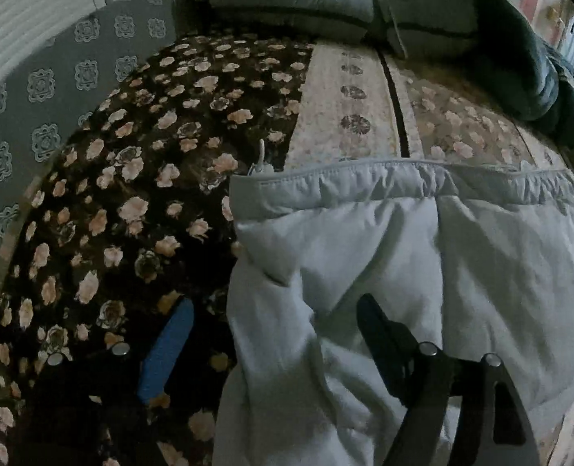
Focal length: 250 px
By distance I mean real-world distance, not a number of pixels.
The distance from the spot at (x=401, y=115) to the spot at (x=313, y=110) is 0.164 meters.
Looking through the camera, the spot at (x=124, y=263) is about 0.266 meters away.
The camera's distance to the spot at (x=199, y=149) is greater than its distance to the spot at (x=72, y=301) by 0.104 meters.
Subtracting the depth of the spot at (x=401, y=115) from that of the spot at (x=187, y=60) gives 0.081 meters.
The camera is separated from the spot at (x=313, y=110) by 0.371 meters.
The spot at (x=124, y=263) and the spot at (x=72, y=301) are 0.103 meters apart.
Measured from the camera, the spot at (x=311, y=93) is 0.395 meters away.
